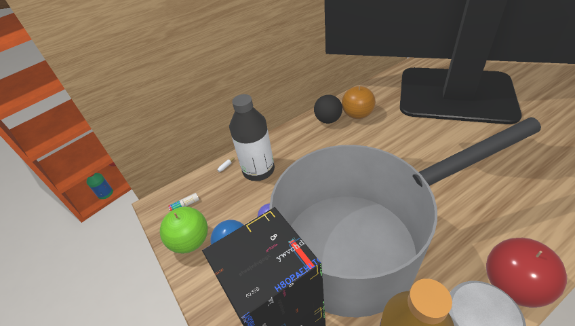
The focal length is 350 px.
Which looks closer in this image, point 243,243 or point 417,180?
point 243,243

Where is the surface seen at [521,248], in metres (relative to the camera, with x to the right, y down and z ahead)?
(0.274, 0.099, 0.407)

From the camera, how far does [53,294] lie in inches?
49.48

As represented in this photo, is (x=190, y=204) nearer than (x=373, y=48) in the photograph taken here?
Yes

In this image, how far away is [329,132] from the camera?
0.687 m

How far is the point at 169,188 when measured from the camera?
2.062 ft

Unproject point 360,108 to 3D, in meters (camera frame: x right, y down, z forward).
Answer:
(0.139, -0.104, 0.665)

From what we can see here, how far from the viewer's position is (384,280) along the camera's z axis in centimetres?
36.8

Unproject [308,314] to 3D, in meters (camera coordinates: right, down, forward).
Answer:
(0.019, 0.141, 0.325)

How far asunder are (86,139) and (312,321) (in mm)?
1530

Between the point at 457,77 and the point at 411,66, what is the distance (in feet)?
0.538

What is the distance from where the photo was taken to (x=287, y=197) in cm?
50.1

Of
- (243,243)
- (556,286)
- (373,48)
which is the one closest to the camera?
(243,243)

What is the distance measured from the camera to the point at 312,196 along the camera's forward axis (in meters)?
0.553

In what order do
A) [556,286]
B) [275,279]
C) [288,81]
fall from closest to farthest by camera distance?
1. [275,279]
2. [556,286]
3. [288,81]

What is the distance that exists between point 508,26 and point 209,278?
0.646 metres

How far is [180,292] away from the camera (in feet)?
1.607

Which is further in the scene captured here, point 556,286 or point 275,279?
point 556,286

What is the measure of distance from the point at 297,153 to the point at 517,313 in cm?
41.9

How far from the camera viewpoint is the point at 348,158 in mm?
509

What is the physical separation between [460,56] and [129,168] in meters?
0.805

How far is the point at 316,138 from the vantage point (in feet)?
2.231

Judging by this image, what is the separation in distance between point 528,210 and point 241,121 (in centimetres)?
45.4
